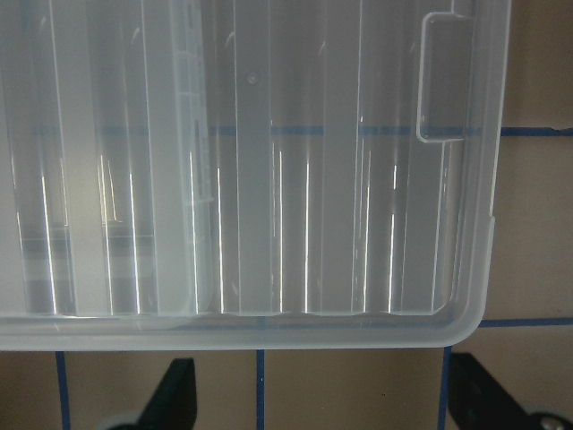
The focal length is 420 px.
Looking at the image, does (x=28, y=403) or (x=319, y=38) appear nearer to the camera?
(x=319, y=38)

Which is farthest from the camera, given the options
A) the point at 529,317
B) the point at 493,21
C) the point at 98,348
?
the point at 529,317

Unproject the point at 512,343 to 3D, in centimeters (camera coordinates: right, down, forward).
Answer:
(28.9, 16.6, 53.5)

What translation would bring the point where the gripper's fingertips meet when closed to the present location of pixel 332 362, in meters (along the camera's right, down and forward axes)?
(0.044, 0.129, 0.369)

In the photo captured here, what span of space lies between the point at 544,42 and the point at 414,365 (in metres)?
0.413

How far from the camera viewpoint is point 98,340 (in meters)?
0.308

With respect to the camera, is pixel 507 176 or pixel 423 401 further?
pixel 423 401

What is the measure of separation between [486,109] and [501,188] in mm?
246

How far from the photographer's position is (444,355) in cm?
53.4

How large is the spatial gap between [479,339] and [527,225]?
156 mm

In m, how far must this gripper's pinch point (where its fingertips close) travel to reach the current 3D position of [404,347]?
0.176

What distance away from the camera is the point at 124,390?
51.8 centimetres

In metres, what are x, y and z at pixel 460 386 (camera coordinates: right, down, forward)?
(0.056, 0.056, 0.136)

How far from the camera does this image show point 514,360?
54.0 centimetres

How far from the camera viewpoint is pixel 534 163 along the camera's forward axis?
1.616ft

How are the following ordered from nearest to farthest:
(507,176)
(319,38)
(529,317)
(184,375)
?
(184,375), (319,38), (507,176), (529,317)

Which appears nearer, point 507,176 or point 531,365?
point 507,176

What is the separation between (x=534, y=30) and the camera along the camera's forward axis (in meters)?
0.464

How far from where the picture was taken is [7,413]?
516 millimetres

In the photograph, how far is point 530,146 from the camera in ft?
1.604

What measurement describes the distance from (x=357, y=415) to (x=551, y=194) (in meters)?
0.367

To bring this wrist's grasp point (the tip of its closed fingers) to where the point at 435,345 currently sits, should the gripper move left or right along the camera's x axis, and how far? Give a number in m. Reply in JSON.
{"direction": "right", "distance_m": 0.098}

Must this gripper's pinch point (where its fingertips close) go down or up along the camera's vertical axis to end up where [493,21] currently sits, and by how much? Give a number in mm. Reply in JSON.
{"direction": "up", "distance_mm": 188}

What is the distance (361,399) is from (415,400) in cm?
7.2

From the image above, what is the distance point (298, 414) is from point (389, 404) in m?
0.119

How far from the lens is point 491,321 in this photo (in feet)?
1.731

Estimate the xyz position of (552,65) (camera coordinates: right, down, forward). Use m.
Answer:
(0.302, -0.170, 0.473)
